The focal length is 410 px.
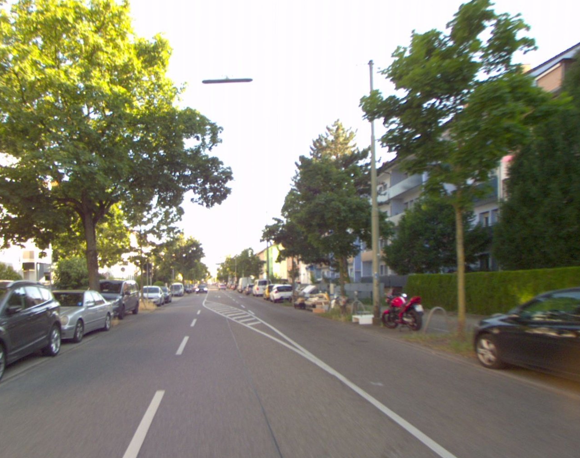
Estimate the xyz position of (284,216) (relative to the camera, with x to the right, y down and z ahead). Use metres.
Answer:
(-0.77, -0.83, 30.44)

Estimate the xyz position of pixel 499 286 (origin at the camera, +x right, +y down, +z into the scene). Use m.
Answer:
(6.90, 2.11, 16.07)

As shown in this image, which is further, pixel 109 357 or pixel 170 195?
pixel 170 195

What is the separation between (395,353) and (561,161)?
9296 mm

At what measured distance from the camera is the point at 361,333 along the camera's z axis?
13587 millimetres

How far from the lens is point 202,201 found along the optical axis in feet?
57.3

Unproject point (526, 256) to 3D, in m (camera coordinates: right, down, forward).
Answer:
(7.96, 1.16, 16.74)

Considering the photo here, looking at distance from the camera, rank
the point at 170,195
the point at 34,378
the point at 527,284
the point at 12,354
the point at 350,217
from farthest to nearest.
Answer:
the point at 170,195
the point at 350,217
the point at 527,284
the point at 34,378
the point at 12,354

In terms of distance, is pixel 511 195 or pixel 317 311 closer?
pixel 511 195

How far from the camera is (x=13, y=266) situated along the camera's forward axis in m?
28.3

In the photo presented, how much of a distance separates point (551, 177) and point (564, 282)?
13.2ft

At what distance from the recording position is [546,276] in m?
14.2

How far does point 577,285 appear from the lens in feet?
42.6

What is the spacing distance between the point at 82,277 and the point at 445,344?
31.4 meters

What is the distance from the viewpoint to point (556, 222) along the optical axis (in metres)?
15.9

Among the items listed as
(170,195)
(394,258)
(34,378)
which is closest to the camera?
(34,378)

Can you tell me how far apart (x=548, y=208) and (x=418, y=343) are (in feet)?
24.4

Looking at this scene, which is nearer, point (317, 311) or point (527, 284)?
point (527, 284)

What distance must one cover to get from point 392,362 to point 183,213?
14.3 m

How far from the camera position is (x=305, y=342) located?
36.6ft

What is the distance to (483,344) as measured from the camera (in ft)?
26.4

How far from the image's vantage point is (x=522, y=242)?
16791 mm

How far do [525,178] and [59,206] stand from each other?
17.8 meters
